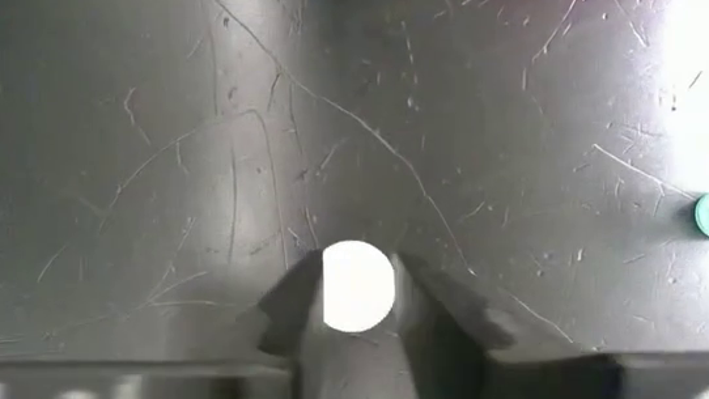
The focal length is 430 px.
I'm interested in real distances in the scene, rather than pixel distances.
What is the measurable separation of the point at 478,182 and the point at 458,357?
13.8 centimetres

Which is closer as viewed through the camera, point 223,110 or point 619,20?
point 223,110

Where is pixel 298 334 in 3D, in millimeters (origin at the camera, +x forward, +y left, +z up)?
(64, 8, -20)

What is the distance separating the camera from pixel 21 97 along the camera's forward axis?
0.601 feet

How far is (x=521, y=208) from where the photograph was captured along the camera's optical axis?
0.650ft

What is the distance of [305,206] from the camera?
18.9 centimetres

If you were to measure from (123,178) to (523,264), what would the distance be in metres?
0.181

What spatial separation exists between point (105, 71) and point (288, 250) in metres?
0.118

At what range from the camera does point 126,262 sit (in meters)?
0.178

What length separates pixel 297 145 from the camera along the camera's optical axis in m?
0.192

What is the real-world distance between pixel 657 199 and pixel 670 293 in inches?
1.68

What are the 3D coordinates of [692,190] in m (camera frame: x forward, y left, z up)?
(0.208, -0.157, 0.004)

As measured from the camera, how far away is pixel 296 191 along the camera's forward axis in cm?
18.9

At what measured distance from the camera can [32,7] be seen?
18.9 cm

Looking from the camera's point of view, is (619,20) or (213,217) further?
(619,20)

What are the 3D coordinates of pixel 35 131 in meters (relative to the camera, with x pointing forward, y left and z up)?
(0.182, 0.143, 0.031)

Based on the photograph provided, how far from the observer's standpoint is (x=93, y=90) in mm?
187

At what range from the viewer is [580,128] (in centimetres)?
20.7

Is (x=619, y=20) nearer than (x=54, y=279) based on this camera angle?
No

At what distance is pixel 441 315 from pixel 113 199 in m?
0.162

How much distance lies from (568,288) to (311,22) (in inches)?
6.63
